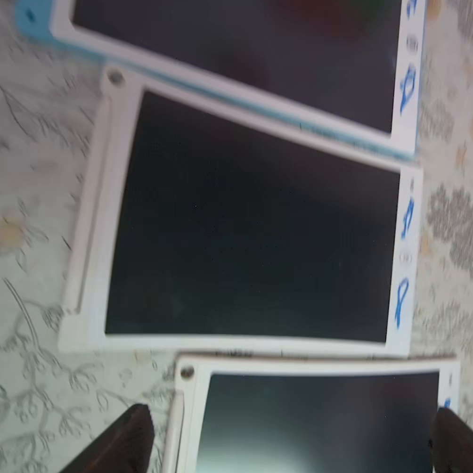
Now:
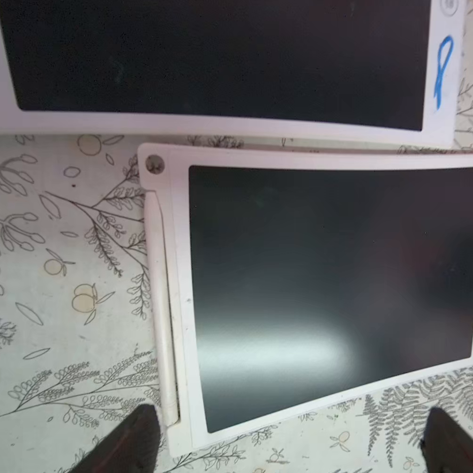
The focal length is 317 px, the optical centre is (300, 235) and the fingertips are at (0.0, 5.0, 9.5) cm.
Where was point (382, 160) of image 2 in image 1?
[355, 366]
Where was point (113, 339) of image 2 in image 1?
out of view
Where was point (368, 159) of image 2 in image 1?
[344, 366]
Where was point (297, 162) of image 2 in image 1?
[291, 368]
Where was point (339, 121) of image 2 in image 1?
[324, 337]
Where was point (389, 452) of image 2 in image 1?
out of view
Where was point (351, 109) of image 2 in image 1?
[333, 329]
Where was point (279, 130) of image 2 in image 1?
[279, 344]
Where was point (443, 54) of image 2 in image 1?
[401, 291]
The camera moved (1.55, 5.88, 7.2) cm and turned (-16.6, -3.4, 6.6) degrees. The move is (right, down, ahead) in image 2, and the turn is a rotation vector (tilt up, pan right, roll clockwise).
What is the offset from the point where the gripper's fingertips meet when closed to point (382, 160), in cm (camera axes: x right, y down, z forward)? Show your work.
Match in image 1: (355, 366)
Lens distortion: small, but non-square pixels can throw off triangulation
Depth: about 19.5 cm
Right of the camera: about 5.1 cm
Down from the camera: about -4.3 cm
Offset = (right, down, depth) - fingertips = (5.1, -4.3, 19.5) - (0.0, 5.0, 9.5) = (5.1, -9.3, 10.0) cm
Between the fingers? no
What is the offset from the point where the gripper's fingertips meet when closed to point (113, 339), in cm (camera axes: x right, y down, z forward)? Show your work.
Match in image 1: out of view, so can't triangulate
Depth: about 16.0 cm
Right of the camera: about -9.4 cm
Down from the camera: about 4.9 cm
Offset = (right, down, depth) - fingertips = (-9.4, 4.9, 16.0) - (0.0, 5.0, 9.5) = (-9.4, -0.1, 6.5) cm
Between the fingers? no
